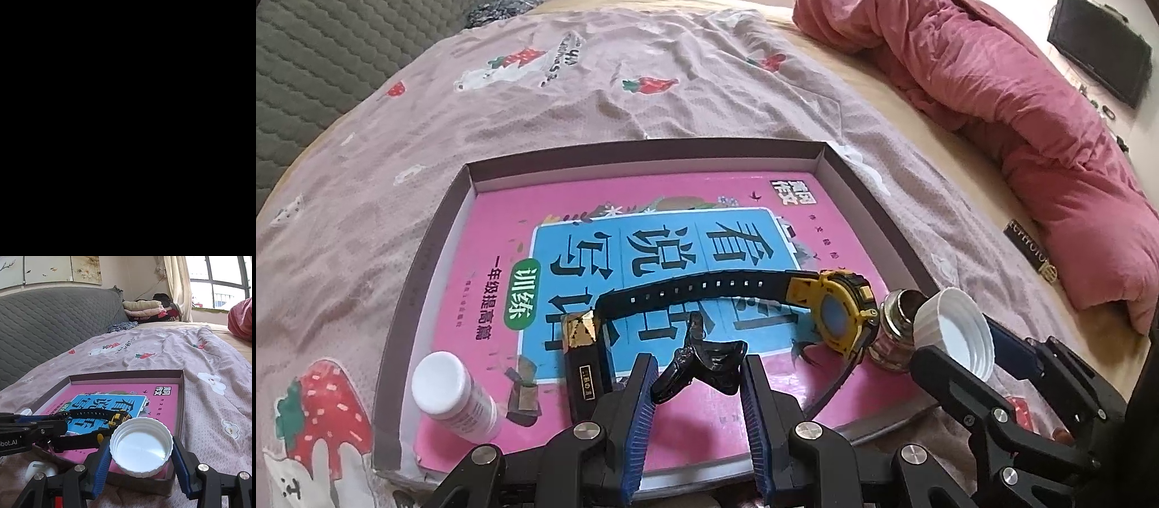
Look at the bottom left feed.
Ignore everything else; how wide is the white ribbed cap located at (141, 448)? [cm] 4.9 cm
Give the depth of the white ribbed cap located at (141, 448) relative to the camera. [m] 0.114 m
